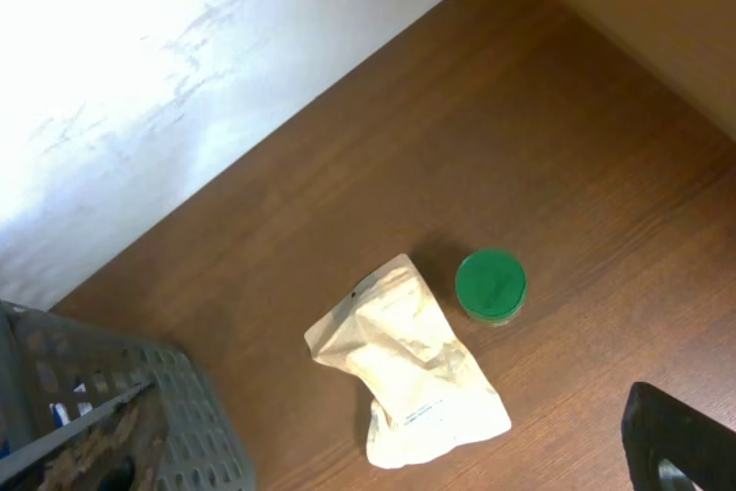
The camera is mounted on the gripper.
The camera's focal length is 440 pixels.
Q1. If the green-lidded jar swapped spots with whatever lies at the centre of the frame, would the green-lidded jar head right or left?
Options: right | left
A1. left

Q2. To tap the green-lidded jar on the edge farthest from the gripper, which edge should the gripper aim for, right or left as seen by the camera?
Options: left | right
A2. right

